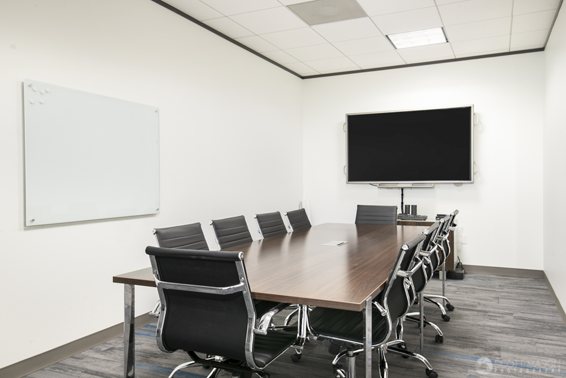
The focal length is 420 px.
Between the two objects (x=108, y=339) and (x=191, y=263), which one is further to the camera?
(x=108, y=339)

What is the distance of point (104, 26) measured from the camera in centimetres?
340

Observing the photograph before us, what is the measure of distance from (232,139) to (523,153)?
383cm

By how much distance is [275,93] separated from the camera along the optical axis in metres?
6.09

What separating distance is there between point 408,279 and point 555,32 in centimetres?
362

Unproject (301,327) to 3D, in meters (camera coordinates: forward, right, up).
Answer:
(2.09, 0.09, -0.69)

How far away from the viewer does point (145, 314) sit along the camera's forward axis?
386cm

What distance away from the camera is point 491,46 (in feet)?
17.6

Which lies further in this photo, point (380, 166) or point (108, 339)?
point (380, 166)

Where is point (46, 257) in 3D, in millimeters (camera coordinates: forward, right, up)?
(2961, -1659, -483)

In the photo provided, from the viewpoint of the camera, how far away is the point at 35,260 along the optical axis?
114 inches

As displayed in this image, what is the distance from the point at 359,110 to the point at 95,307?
186 inches

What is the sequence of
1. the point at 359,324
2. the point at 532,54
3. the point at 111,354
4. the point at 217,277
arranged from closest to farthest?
the point at 217,277 < the point at 359,324 < the point at 111,354 < the point at 532,54

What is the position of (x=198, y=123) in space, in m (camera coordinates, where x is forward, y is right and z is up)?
(4.46, -0.90, 0.70)

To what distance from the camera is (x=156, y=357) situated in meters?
3.06

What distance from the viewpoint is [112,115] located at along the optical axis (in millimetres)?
3445

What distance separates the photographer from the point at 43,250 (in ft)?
9.65

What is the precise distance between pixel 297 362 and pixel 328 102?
183 inches

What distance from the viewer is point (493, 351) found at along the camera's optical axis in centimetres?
314

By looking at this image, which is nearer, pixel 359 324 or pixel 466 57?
pixel 359 324

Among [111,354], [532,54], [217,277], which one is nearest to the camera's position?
[217,277]

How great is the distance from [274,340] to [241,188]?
3.25m

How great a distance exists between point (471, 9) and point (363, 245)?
104 inches
